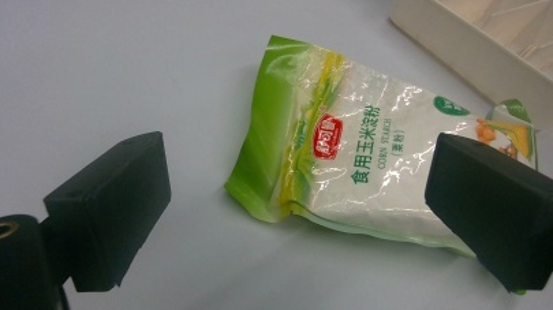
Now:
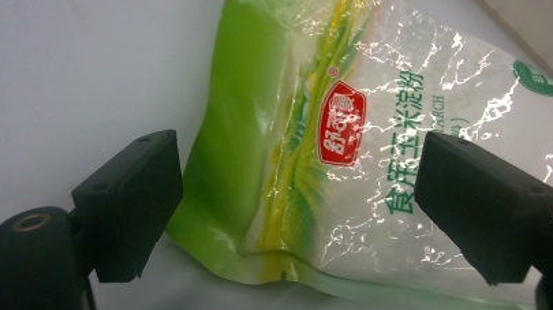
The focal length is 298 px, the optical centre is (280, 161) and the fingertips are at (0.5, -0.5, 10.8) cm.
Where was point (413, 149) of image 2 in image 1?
[369, 149]
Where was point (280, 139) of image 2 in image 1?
[290, 144]
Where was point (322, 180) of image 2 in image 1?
[314, 166]
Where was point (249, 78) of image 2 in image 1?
[272, 112]
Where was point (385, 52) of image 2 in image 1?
[355, 95]
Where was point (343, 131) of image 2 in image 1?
[328, 140]
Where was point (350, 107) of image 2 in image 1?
[332, 127]
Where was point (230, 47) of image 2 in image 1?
[261, 96]
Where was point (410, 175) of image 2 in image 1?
[368, 163]
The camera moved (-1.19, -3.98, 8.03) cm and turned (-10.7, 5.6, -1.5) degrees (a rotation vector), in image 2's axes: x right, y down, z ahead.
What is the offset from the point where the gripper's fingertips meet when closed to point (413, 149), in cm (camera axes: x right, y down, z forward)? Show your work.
Same point in image 1: (369, 149)
Lens distortion: small
With the camera's turn undone = (369, 149) rotated by (10.7, -5.6, 1.5) degrees = (341, 95)
Disparity in x = 341 - 413 = -72 px
Pixels from centre = 341 - 280 = 61 px
Depth = (focal length * move right - pixels from centre * move ahead) / disparity = (298 * (-1.19) - 61 * 8.03) / (-72) = (-354.62 - 489.83) / (-72) = -844.45 / (-72) = 11.7 cm
Right of the camera = (x - centre x) * depth / focal length = (413 - 280) * 11.7 / 298 = 5.2 cm
Down from the camera = (y - centre y) * depth / focal length = (149 - 161) * 11.7 / 298 = -0.5 cm
Offset = (right, down, depth) - fingertips = (5.2, -0.5, 11.7) - (0.5, -0.5, 10.8) = (4.7, 0.0, 0.9) cm
Between the fingers? maybe
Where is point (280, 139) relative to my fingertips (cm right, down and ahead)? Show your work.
Same point in image 1: (290, 144)
Lens distortion: small
With the camera's turn undone = (290, 144) rotated by (10.7, -5.6, 1.5) degrees = (262, 87)
Disparity in y = 87 - 139 = -52 px
Pixels from centre = 87 - 161 = -74 px
Depth = (focal length * move down - pixels from centre * move ahead) / disparity = (298 * (-3.98) - (-74) * 8.03) / (-52) = (-1186.04 - (-594.22)) / (-52) = -591.82 / (-52) = 11.4 cm
Right of the camera = (x - centre x) * depth / focal length = (280 - 280) * 11.4 / 298 = 0.0 cm
Down from the camera = (y - centre y) * depth / focal length = (139 - 161) * 11.4 / 298 = -0.8 cm
Offset = (right, down, depth) - fingertips = (0.0, -0.8, 11.4) - (0.5, -0.5, 10.8) = (-0.5, -0.3, 0.6) cm
Between the fingers? maybe
